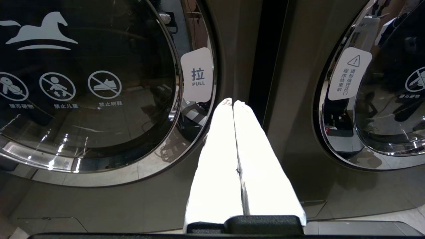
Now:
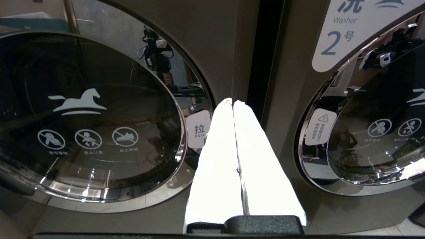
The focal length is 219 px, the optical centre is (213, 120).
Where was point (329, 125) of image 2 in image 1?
[361, 71]
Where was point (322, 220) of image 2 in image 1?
[336, 201]
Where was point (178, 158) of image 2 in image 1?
[171, 116]
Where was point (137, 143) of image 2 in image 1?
[121, 96]
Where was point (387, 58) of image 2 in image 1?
out of view
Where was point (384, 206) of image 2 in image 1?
[409, 186]
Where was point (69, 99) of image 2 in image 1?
[25, 26]
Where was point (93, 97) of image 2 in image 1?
[58, 24]
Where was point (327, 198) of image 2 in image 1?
[347, 173]
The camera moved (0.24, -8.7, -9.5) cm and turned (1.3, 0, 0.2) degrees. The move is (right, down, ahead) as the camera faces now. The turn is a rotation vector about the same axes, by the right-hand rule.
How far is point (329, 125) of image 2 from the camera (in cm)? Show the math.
Same point in image 1: (361, 71)
Lens distortion: small
With the camera's turn undone = (361, 71) rotated by (-1.3, 0, -0.2) degrees = (360, 76)
Shift in y = 76 - 125 = -49 px
Pixels from centre = 76 - 120 = -44 px
Depth = (focal length * move down - pixels from centre * move ahead) / shift = (219 * (-8.7) - (-44) * (-9.5)) / (-49) = (-1905.3 - 418) / (-49) = -2323.3 / (-49) = 47.4 cm
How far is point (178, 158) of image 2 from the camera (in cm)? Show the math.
Same point in image 1: (171, 116)
Lens distortion: small
With the camera's turn undone = (171, 116) rotated by (-1.3, 0, -0.2) degrees = (171, 121)
Shift in y = 121 - 158 = -37 px
Pixels from centre = 121 - 120 = 1 px
Depth = (focal length * move down - pixels from centre * move ahead) / shift = (219 * (-8.7) - 1 * (-9.5)) / (-37) = (-1905.3 - (-9.5)) / (-37) = -1895.8 / (-37) = 51.2 cm
